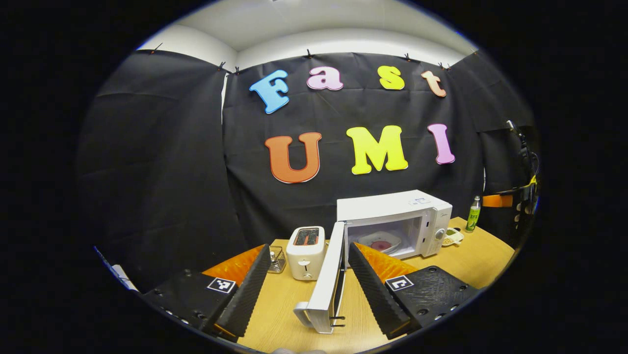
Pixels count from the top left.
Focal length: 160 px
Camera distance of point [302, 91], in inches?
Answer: About 30.8 inches.
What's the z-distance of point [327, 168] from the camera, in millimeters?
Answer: 798 millimeters from the camera.
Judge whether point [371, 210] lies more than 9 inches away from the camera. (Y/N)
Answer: Y
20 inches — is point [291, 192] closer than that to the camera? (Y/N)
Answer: N
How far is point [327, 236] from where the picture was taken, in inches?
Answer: Roughly 31.5 inches from the viewpoint.
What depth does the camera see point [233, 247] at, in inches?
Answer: Roughly 28.6 inches from the viewpoint.
